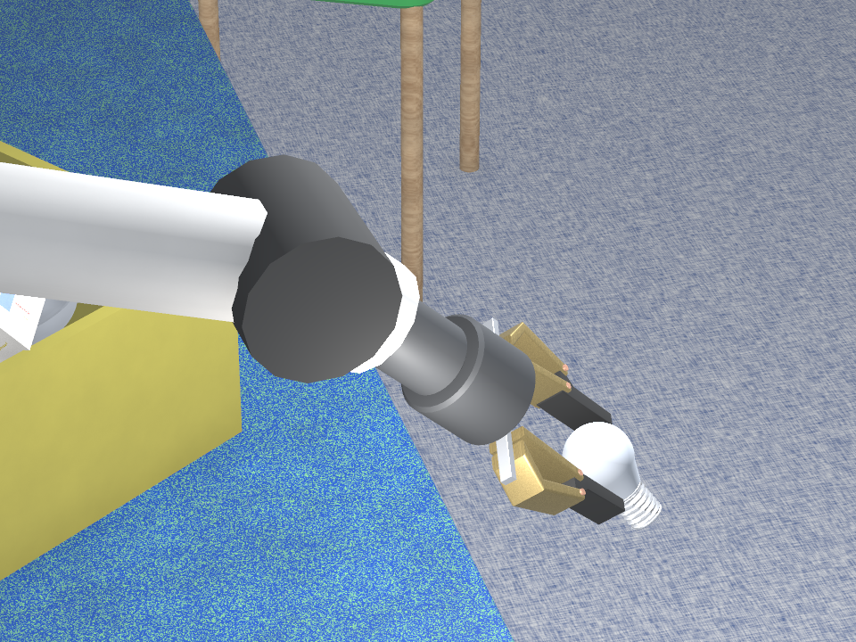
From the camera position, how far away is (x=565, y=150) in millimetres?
3869

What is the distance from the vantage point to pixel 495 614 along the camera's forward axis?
6.297ft

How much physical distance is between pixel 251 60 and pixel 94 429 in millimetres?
2197

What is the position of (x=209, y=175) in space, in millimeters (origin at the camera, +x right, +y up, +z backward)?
(-204, 136, -2479)

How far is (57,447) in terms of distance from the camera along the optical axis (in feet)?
6.398

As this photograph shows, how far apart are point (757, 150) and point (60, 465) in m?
2.083

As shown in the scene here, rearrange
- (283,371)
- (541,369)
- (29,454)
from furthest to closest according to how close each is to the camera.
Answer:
(29,454) > (541,369) > (283,371)

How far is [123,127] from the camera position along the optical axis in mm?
2559

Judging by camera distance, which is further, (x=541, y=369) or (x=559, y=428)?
(x=559, y=428)

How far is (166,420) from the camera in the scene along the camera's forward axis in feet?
6.688

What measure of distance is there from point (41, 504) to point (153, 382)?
0.128 metres

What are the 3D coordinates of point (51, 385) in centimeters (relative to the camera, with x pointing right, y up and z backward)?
(-27.2, -4.7, -192.1)

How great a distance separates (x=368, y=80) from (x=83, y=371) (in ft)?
7.086

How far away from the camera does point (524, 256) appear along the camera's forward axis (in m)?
3.610

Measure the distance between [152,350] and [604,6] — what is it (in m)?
2.400

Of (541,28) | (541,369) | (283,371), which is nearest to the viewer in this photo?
(283,371)

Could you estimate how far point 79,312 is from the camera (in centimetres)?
217.7

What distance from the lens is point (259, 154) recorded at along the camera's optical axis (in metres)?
2.513

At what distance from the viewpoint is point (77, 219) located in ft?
4.913

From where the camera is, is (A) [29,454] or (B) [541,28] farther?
(B) [541,28]

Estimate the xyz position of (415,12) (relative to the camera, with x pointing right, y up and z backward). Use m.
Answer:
(-0.015, 0.380, -3.272)

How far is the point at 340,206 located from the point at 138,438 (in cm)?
50.7
